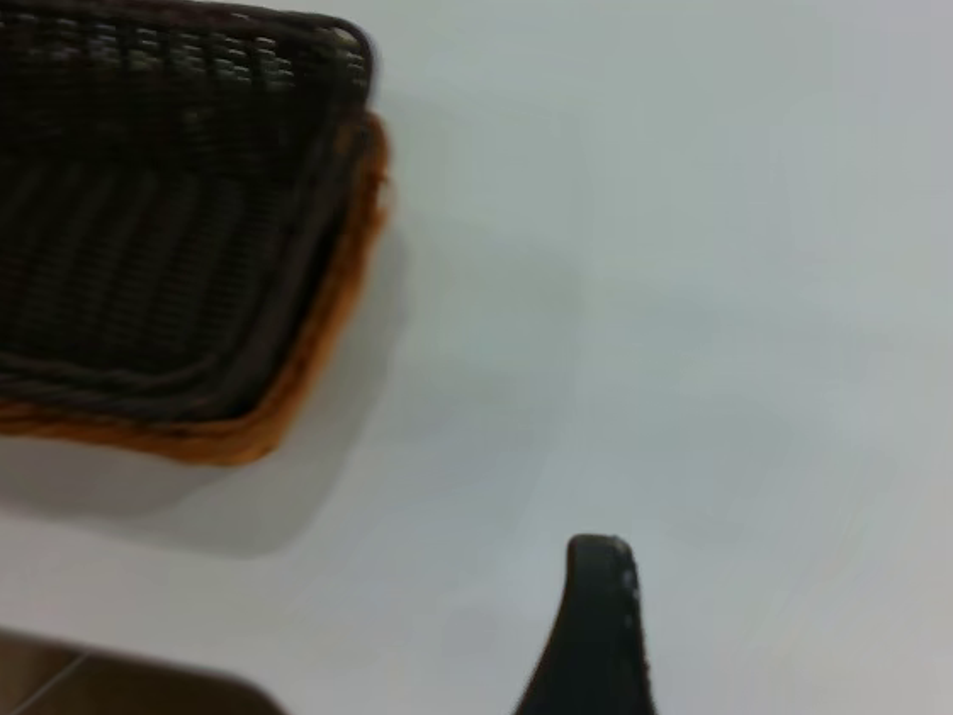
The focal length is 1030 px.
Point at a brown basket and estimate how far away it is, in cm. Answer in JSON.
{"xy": [169, 162], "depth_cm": 57.2}
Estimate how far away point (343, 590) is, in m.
0.478
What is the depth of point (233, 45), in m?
0.506
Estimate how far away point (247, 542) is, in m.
0.489
